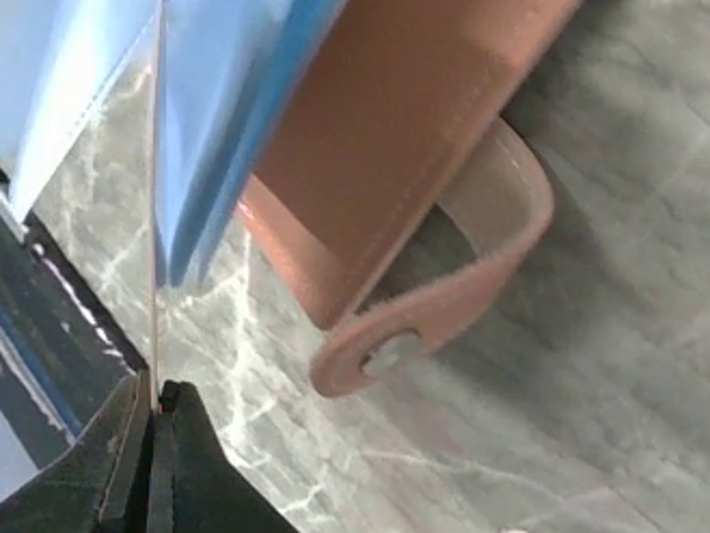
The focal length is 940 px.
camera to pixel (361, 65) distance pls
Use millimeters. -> Approximately 162mm
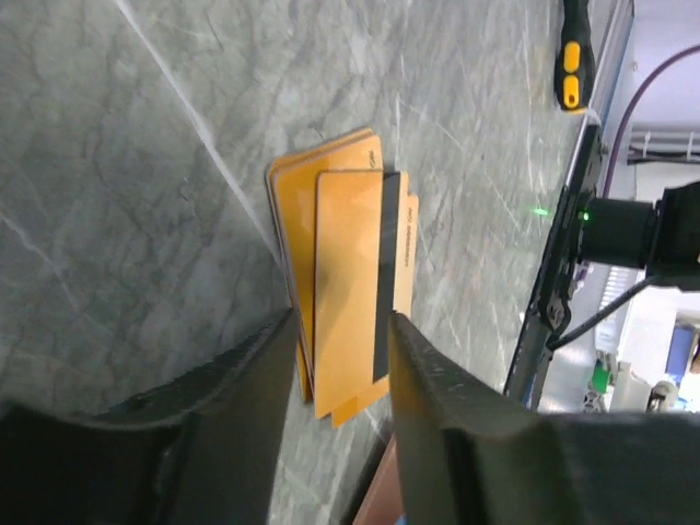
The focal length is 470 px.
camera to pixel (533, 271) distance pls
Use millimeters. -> Approximately 384mm
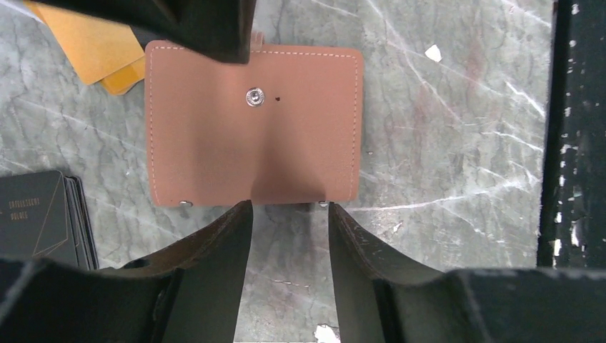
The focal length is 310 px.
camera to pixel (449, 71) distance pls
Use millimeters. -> Approximately 180mm
